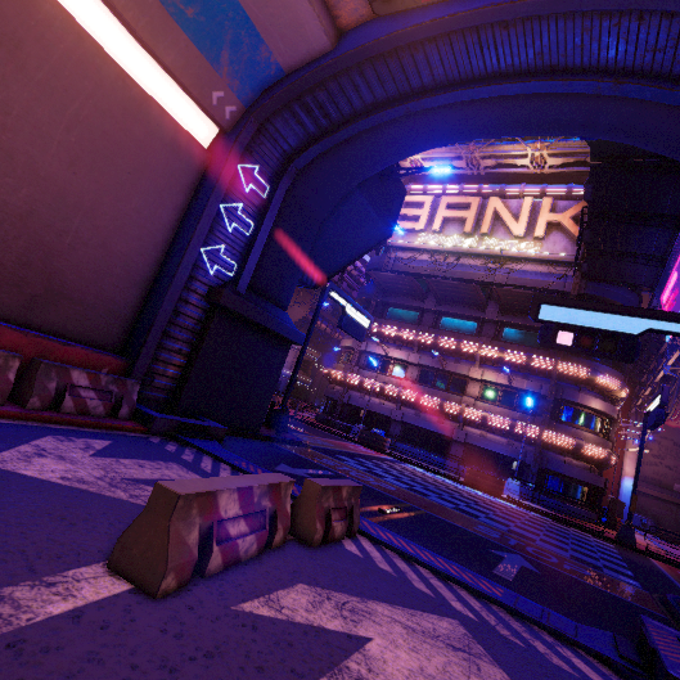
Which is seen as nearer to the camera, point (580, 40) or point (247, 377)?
point (580, 40)

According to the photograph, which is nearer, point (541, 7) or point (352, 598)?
point (352, 598)

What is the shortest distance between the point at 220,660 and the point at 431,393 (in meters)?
29.6

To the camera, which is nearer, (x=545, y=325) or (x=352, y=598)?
(x=352, y=598)

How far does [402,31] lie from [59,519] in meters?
11.9

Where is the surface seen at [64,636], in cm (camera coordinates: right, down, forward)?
(-182, 196, 290)

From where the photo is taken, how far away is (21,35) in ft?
25.4

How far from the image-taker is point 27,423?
7453mm

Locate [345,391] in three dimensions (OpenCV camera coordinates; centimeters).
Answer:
(49, 424, 3503)

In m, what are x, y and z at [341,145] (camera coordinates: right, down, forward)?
(0.06, -6.86, 14.13)

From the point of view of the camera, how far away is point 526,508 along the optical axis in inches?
905

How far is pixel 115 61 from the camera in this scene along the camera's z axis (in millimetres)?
9258

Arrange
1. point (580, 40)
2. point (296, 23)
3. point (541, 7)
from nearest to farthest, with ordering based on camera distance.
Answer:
point (541, 7)
point (580, 40)
point (296, 23)

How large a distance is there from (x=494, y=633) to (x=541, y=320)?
9865 mm

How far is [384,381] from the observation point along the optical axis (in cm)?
3385

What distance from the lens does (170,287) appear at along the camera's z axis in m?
11.1

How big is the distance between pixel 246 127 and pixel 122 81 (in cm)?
329

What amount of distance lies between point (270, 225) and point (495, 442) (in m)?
22.6

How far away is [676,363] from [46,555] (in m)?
32.3

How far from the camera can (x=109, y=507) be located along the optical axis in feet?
16.9

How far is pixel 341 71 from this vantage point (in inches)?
436

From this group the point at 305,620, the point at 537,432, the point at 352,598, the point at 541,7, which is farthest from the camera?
the point at 537,432

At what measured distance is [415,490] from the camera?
15660 mm
